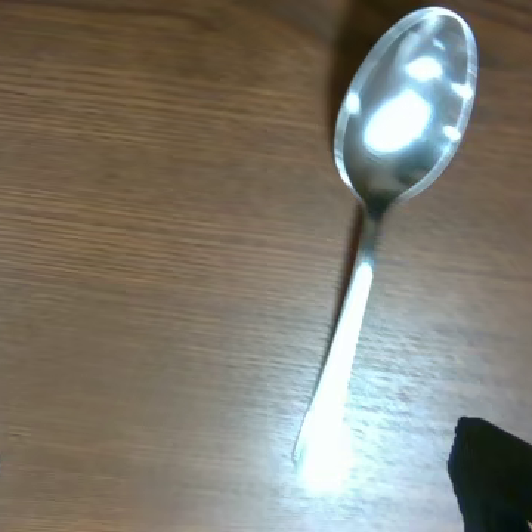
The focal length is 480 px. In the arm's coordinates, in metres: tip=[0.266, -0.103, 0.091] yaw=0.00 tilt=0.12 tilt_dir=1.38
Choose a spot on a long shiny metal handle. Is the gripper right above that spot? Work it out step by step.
Long shiny metal handle: pixel (327, 408)
Spot straight below the gripper: (211, 274)
Gap right in the image: about 0.051 m
Gap up in the image: about -0.062 m
Image right, in the arm's axes = (cos(yaw), sin(yaw)) = (cos(0.00), sin(0.00)) = (1.000, 0.000)
Image up, in the arm's axes = (-sin(yaw), cos(yaw)) = (0.000, 1.000)
Move = gap right * image right + gap up * image up = 0.051 * (1.000, 0.000) + (-0.062) * (0.000, 1.000) = (0.051, -0.062) m
Goal = tip + move = (0.266, -0.103) + (0.051, -0.062) = (0.317, -0.165) m
Length of the move = sqrt(0.051^2 + (-0.062)^2) = 0.080 m
Lined up (within 0.02 m)? 0.080 >= 0.02, so no
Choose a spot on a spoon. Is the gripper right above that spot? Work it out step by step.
Spoon: pixel (408, 98)
Spot straight below the gripper: (211, 274)
Gap right in the image: about 0.061 m
Gap up in the image: about 0.067 m
Image right, in the arm's axes = (cos(yaw), sin(yaw)) = (cos(0.00), sin(0.00)) = (1.000, 0.000)
Image up, in the arm's axes = (-sin(yaw), cos(yaw)) = (0.000, 1.000)
Move = gap right * image right + gap up * image up = 0.061 * (1.000, 0.000) + 0.067 * (0.000, 1.000) = (0.061, 0.067) m
Goal = tip + move = (0.266, -0.103) + (0.061, 0.067) = (0.327, -0.036) m
Length of the move = sqrt(0.061^2 + 0.067^2) = 0.091 m
Lined up (within 0.02 m)? 0.091 >= 0.02, so no
